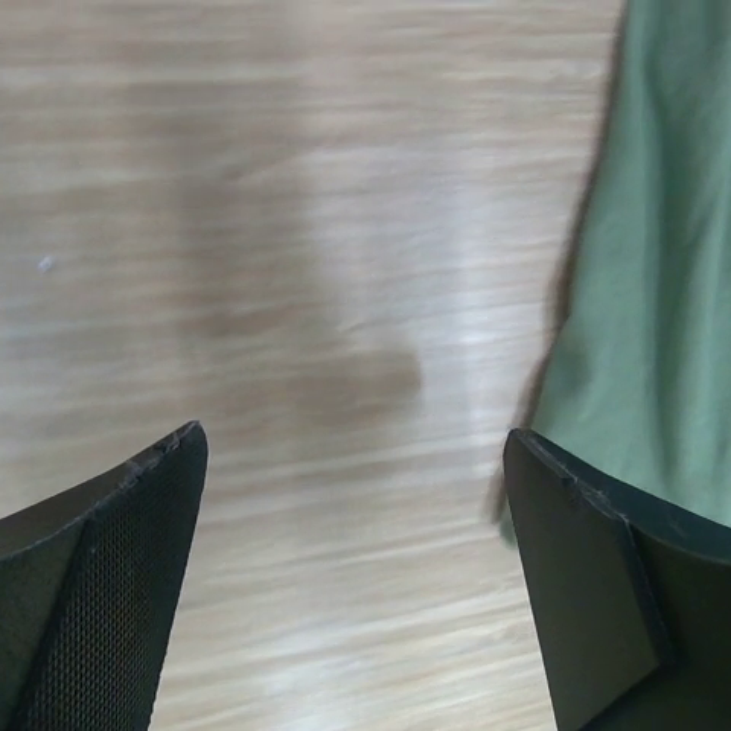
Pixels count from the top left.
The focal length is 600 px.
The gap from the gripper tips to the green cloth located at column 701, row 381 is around 4.6in.
